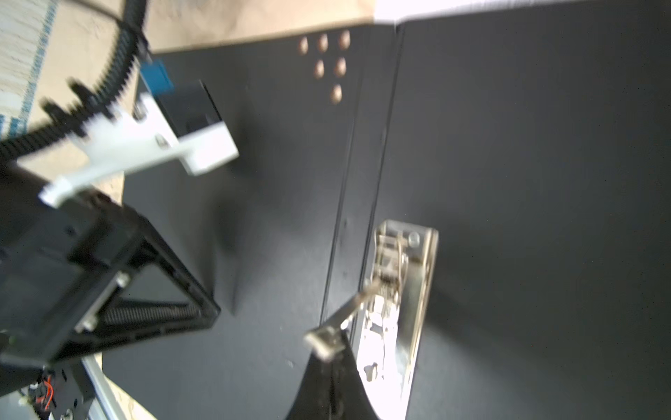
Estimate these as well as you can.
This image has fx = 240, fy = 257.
gripper-frame vertical shift to the raised clip lever seen at (x=327, y=342) (centimeters; use signs: + is up): 1.2
